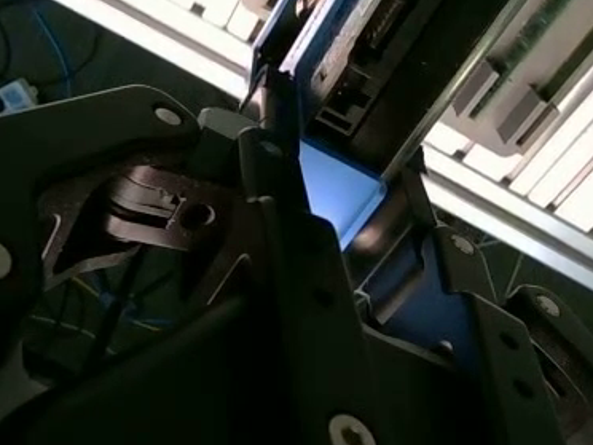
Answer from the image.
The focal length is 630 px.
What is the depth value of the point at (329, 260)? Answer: The point at (329, 260) sits about 9.4 centimetres away.
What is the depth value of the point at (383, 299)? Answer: The point at (383, 299) sits about 13.0 centimetres away.
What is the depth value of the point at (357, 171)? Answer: The point at (357, 171) sits about 14.2 centimetres away.
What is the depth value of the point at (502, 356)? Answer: The point at (502, 356) sits about 9.3 centimetres away.
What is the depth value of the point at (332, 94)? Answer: The point at (332, 94) sits about 14.3 centimetres away.
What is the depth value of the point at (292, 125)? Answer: The point at (292, 125) sits about 13.3 centimetres away.
